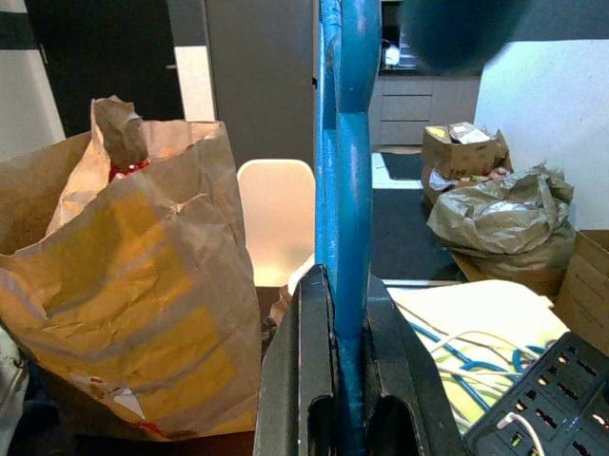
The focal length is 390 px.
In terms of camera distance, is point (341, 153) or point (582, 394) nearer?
point (341, 153)

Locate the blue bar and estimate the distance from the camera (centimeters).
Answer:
(341, 191), 7.1 centimeters

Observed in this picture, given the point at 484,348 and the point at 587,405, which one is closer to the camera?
the point at 587,405

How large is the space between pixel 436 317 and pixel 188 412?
1.051 ft

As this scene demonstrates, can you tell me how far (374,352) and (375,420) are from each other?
0.011m

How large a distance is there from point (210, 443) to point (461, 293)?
14.70 inches

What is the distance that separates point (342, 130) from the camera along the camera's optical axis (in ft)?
0.244

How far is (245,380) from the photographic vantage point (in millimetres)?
323

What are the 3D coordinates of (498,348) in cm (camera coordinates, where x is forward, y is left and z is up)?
(43.8, -22.0, -14.0)

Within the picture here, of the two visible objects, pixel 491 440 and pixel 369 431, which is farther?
pixel 491 440

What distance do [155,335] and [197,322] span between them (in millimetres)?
29

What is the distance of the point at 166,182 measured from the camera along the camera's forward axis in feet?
0.867

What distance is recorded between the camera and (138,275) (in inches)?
9.55

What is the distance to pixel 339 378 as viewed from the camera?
0.074 metres

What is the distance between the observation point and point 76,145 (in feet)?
1.114

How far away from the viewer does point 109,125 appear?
1.113ft

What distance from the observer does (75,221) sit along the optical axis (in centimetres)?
21.2

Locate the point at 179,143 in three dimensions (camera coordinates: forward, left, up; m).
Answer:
(0.338, 0.109, 0.071)
